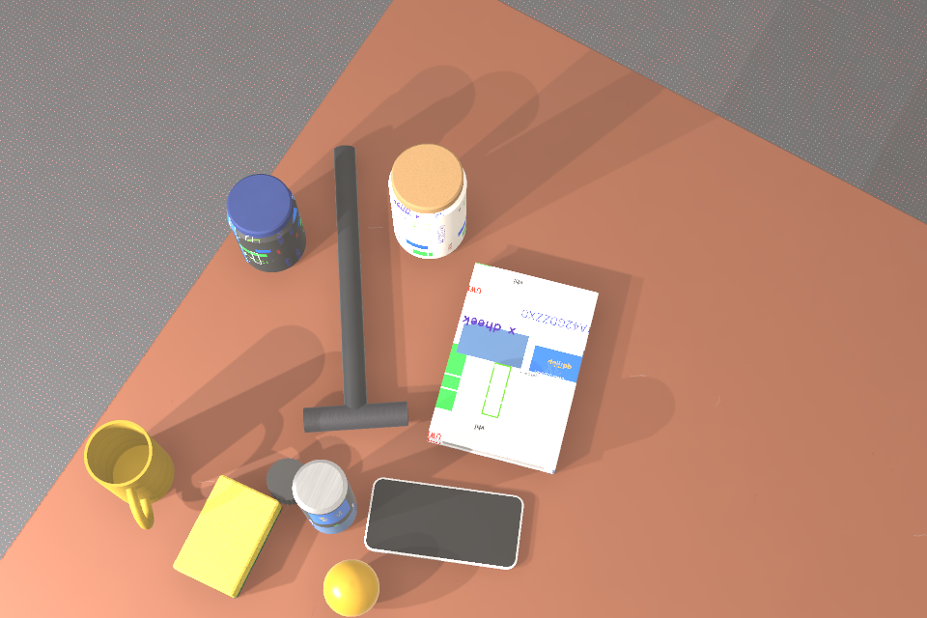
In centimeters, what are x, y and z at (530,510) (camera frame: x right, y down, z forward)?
(7.1, 21.2, 138.4)

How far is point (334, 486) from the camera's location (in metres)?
1.257

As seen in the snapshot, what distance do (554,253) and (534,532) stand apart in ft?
1.027

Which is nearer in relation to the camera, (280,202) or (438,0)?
(280,202)

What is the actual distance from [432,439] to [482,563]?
0.141m

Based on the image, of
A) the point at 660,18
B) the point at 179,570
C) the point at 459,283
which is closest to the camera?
the point at 179,570

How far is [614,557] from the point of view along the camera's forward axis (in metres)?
1.369

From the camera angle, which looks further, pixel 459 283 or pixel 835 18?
pixel 835 18

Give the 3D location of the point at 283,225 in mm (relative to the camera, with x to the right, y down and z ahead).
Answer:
(-187, -87, 1366)

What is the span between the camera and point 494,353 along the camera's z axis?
141.5cm

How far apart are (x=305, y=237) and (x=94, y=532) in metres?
0.389

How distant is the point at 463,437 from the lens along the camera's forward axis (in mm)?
1386

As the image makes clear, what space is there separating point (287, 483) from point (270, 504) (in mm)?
28

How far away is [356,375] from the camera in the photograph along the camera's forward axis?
140.4 cm

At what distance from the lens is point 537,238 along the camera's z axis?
148.0 centimetres

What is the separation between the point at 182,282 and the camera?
7.791 feet

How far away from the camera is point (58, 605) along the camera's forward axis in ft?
4.436
